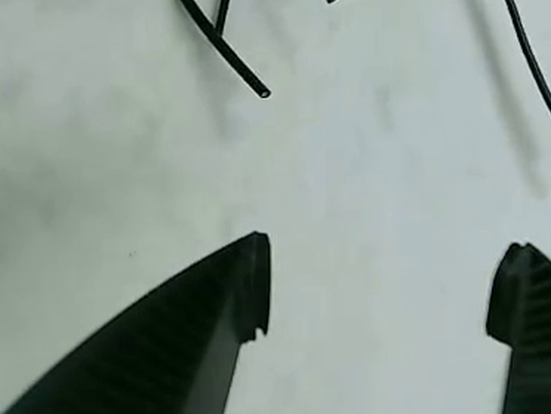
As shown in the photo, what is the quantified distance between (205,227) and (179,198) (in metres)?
0.01

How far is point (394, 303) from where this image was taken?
257 millimetres

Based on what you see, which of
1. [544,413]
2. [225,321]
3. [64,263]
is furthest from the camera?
[64,263]

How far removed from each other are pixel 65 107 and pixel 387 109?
0.12 m

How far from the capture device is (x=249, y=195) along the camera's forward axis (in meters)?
0.25

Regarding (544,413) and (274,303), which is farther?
(274,303)

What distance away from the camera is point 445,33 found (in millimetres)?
271

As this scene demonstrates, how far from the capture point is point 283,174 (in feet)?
0.84

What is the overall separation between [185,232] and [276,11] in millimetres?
94

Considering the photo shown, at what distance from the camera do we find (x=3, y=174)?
24.4cm

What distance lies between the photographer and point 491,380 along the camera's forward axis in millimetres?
258

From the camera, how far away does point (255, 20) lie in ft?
0.86

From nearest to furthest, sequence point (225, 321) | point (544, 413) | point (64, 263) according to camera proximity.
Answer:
1. point (544, 413)
2. point (225, 321)
3. point (64, 263)

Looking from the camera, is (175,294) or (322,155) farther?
(322,155)

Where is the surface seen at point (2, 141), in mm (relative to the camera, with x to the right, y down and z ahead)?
(-99, -24, 246)

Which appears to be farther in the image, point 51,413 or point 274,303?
point 274,303

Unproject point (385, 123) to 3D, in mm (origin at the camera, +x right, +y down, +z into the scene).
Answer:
(44, -33, 263)

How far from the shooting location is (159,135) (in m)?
0.25

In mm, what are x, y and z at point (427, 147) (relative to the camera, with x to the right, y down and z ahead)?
(60, -23, 264)

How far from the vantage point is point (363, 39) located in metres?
0.27

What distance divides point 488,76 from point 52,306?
189 millimetres

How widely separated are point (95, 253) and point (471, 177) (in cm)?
14.6

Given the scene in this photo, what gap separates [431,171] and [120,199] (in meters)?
0.12
